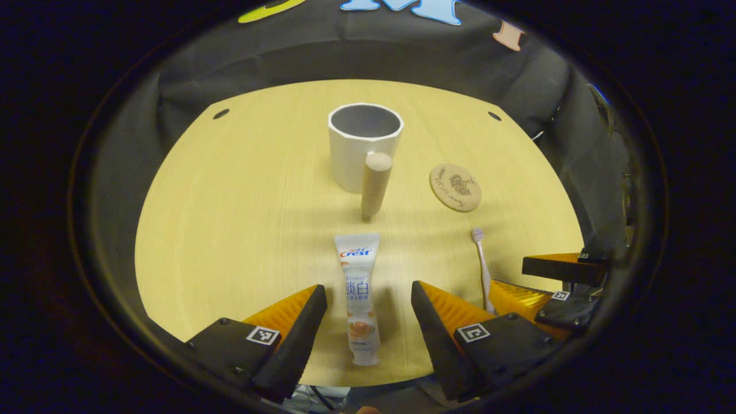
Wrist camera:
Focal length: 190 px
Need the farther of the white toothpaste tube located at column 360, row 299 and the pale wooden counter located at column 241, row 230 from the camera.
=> pale wooden counter
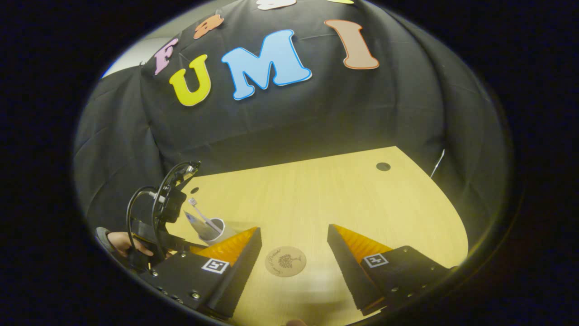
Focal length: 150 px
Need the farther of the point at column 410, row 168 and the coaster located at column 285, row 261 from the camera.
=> point at column 410, row 168
